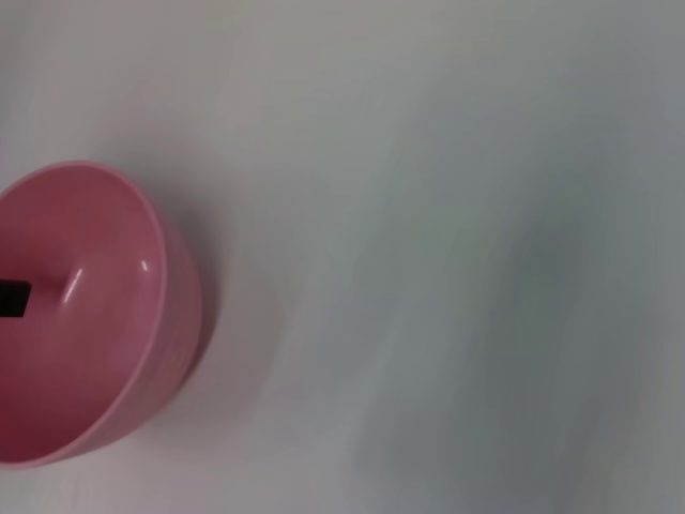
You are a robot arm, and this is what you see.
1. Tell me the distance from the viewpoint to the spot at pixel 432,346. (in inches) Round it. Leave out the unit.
14
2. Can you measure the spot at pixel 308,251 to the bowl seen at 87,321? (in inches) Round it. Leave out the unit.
5
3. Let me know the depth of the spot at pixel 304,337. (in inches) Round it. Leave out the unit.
15
